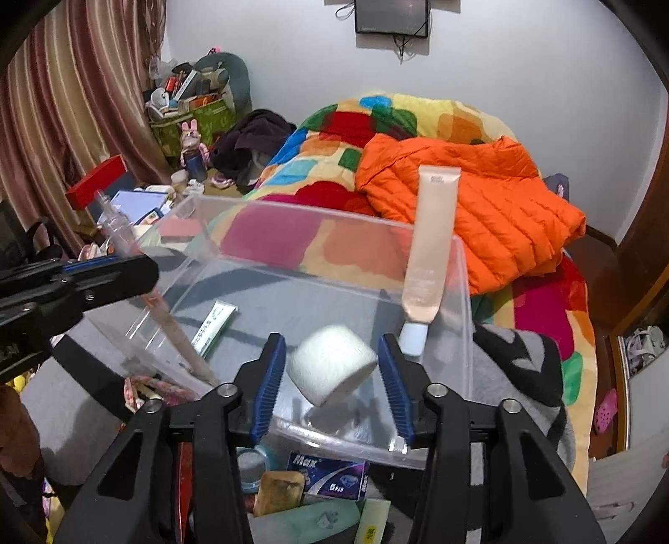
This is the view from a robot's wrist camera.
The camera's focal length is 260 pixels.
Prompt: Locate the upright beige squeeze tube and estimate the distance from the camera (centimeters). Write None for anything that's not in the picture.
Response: <431, 239>, 17.6 centimetres

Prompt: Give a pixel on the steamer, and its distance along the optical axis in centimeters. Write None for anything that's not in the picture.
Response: None

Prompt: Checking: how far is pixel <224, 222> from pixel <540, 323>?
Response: It's about 48.6 centimetres.

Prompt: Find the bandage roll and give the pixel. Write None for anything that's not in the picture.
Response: <330, 364>

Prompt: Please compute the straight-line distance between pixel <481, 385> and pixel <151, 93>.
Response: ~227.8 centimetres

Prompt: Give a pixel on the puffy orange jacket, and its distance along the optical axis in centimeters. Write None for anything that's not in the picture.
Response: <494, 197>, 36.1 centimetres

